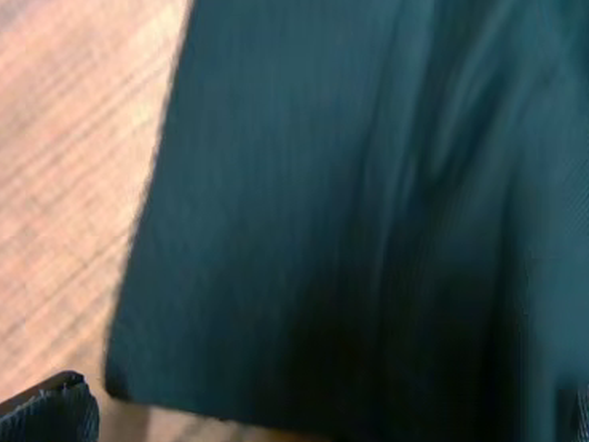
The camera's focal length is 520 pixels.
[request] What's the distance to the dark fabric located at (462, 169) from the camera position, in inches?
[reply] Approx. 4.4 inches
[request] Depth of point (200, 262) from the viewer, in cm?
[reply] Approx. 12.5 centimeters
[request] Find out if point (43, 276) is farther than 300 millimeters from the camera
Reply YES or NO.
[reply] NO
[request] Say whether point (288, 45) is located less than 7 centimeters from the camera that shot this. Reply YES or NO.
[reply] NO
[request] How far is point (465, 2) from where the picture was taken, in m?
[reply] Approx. 0.116 meters
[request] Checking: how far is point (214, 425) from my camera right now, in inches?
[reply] Approx. 4.8 inches
